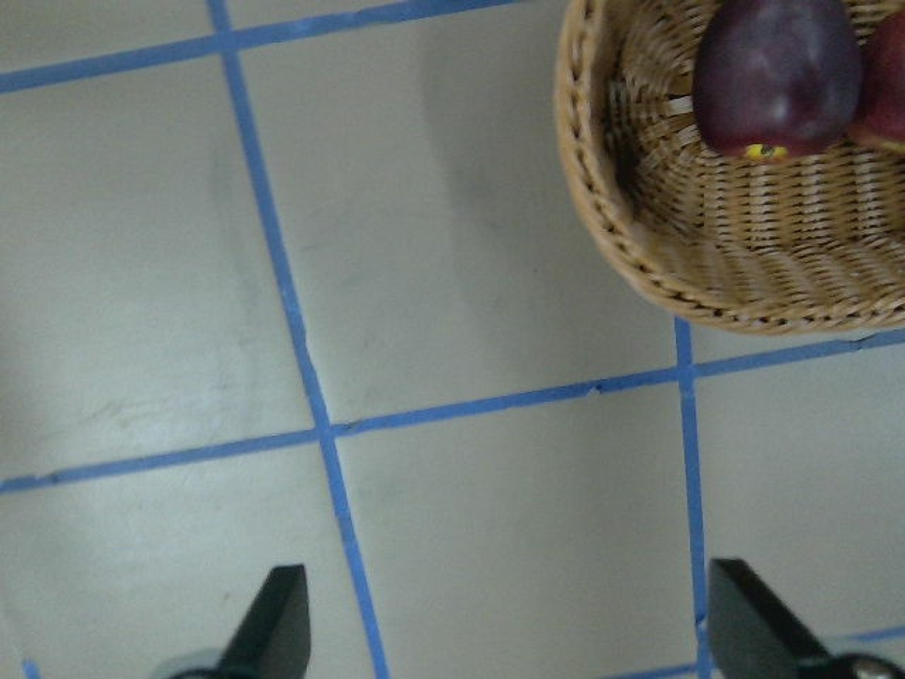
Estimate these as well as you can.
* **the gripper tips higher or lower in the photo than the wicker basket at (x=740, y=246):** lower
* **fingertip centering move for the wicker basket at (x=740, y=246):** 15.6 centimeters right, 8.7 centimeters up
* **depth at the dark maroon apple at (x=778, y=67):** 32.0 centimeters
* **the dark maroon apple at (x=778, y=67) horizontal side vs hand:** right
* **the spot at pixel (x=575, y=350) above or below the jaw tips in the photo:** above
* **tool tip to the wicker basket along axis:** 24.2 centimeters
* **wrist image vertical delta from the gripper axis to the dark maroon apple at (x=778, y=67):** 17.2 centimeters up
